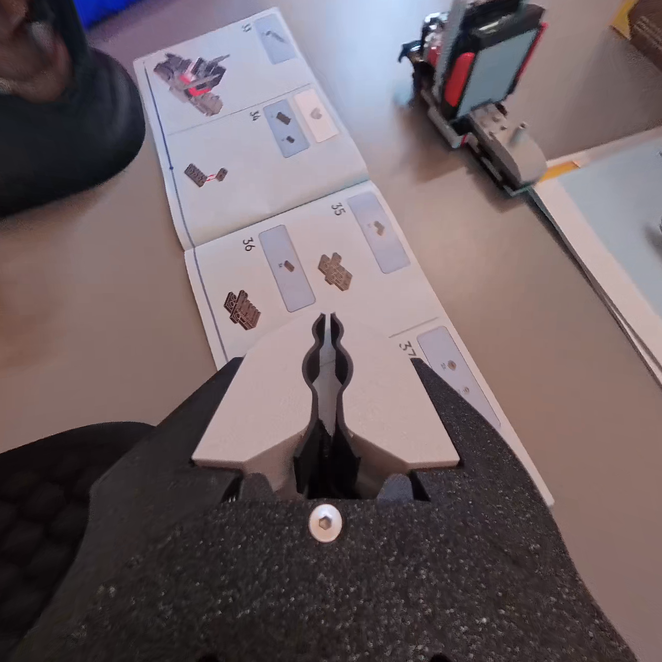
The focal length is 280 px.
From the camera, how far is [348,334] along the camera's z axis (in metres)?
0.108

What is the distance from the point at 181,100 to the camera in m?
0.212

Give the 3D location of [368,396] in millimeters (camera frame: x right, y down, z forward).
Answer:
(11, 19, 81)

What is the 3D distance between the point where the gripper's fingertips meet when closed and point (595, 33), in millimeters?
287

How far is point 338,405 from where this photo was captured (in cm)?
7.9

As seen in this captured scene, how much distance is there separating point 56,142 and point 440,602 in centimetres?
29.2

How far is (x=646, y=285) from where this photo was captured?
0.145 metres

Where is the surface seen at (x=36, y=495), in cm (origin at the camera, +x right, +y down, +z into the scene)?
(-12.9, 7.2, 12.2)

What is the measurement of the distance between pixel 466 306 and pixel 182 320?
0.161 meters

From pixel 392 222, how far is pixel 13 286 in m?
0.242

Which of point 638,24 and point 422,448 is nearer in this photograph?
point 422,448

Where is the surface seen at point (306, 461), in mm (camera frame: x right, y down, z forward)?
(-12, 62, 132)

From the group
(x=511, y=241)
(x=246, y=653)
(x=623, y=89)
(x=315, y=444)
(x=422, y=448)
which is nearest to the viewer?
(x=246, y=653)

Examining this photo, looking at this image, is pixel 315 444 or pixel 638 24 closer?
pixel 315 444

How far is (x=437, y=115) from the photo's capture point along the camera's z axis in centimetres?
18.0

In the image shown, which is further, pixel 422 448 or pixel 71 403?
pixel 71 403

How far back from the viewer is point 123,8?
0.249m

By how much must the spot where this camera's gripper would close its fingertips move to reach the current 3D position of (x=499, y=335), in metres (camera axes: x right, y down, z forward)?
(0.090, 0.011, 0.001)

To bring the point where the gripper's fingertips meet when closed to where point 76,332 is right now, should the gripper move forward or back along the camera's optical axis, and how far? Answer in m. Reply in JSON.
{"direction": "forward", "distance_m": 0.020}

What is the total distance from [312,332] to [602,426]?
0.143m

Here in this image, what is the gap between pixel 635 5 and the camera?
0.610 feet

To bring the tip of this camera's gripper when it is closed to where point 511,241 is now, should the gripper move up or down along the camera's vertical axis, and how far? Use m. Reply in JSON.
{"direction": "up", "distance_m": 0.044}

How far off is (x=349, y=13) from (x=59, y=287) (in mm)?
301

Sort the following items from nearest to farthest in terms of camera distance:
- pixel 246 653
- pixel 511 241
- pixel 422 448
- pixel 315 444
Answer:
pixel 246 653 < pixel 422 448 < pixel 315 444 < pixel 511 241

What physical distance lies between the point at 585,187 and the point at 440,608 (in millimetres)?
218

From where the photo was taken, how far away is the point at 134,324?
163 millimetres

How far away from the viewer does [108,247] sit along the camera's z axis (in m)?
0.180
